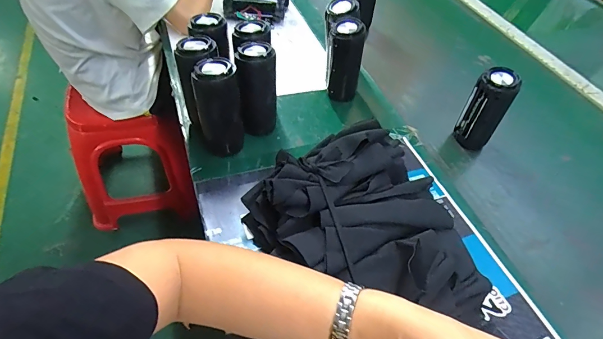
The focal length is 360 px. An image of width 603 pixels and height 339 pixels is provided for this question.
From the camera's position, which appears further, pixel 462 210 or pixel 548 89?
pixel 548 89

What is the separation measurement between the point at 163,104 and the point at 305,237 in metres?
0.714

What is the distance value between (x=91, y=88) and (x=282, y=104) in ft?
1.732

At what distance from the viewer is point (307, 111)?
0.660 metres

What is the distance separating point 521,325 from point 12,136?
1.560 m

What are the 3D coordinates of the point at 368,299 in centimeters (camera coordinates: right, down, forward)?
(5.1, 10.0, 27.4)

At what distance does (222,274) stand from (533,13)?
4.510ft

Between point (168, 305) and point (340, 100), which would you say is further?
point (340, 100)

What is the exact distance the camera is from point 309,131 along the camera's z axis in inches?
24.76

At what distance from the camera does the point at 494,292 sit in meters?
0.465

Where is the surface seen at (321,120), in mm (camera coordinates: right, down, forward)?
(36, -88, 648)

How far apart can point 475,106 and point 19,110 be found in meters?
1.601

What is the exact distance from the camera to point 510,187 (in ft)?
1.986

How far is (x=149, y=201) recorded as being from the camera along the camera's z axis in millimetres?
1205

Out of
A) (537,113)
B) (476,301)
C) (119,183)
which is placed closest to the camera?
(476,301)

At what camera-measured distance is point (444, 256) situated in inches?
15.23

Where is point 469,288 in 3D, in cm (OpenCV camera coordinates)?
(18.9, 13.3, 40.3)

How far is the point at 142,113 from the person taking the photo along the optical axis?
93.6cm

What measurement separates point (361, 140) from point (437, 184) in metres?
0.185

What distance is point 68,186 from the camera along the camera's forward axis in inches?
48.57

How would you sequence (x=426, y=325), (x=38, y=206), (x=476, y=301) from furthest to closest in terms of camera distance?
(x=38, y=206) → (x=476, y=301) → (x=426, y=325)

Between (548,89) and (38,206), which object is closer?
(548,89)

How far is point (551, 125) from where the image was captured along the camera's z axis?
2.419ft
